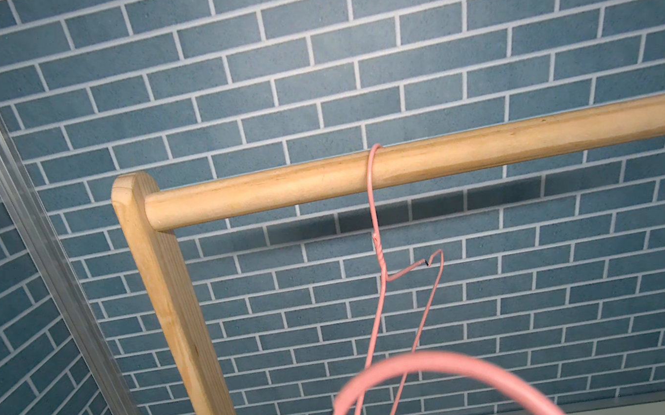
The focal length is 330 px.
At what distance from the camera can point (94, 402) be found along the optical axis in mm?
576

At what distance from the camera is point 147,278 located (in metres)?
0.252

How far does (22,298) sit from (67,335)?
102 mm

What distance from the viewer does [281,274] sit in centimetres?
58.4

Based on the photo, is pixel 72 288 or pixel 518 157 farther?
pixel 72 288

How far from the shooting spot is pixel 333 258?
0.578m

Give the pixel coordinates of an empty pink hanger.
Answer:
[392, 290]

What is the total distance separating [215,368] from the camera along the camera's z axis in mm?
311

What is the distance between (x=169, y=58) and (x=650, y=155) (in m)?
0.745

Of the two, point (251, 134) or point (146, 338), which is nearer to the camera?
point (251, 134)

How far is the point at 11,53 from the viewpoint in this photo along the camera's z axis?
48.8 centimetres

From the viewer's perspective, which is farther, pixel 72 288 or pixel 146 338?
pixel 146 338

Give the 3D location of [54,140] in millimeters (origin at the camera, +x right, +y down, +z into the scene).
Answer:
(-434, -95, 517)

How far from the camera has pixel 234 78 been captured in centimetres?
50.4

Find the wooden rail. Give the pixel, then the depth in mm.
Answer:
(474, 158), 255 mm

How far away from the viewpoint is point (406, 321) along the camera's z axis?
0.612m

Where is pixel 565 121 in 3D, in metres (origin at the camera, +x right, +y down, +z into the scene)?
(0.169, -0.057, 0.255)

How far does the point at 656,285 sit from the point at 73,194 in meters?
1.030

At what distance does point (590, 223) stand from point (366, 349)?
0.441 m
